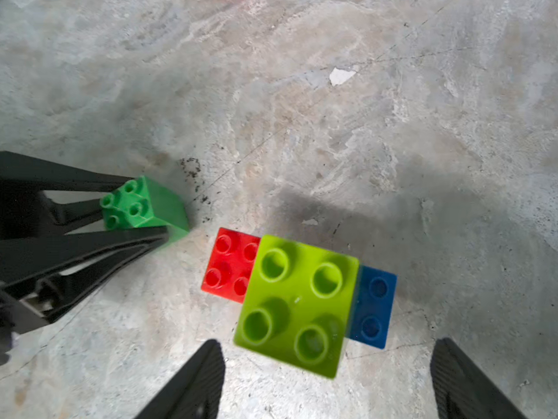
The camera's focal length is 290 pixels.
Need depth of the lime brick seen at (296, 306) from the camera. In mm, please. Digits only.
86
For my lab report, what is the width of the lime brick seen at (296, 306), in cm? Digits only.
3.1
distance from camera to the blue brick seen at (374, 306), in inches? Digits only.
5.5
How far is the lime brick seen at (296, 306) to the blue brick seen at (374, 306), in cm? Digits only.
6.5
